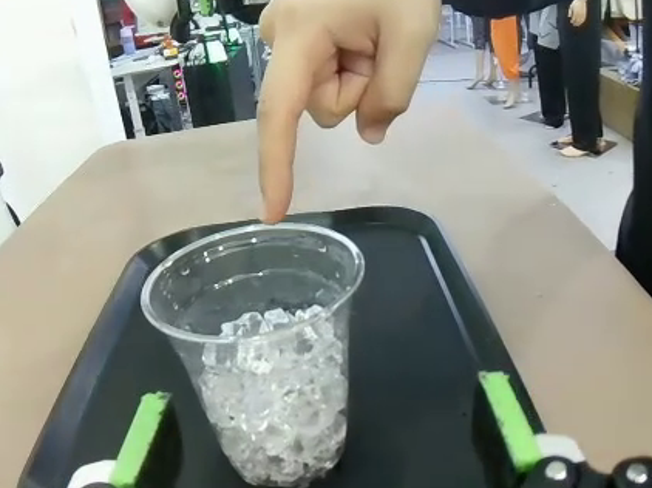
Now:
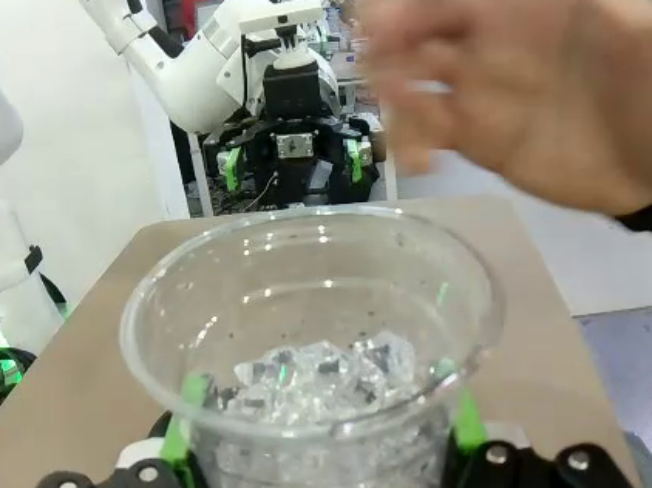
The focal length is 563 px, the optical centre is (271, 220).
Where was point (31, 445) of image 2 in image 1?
[2, 298]
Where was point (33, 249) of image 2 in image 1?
out of view
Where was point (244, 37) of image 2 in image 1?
out of view
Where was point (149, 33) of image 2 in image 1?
out of view
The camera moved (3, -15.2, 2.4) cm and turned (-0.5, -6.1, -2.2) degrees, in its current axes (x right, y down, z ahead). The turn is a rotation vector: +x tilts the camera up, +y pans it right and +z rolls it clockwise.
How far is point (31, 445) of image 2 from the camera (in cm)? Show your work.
Match in image 1: (2, 298)
Lens distortion: too large to triangulate
Depth by eye ≈ 46.4 cm
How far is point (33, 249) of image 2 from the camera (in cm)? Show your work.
Match in image 1: out of view, so can't triangulate
Depth by eye ≈ 80.5 cm
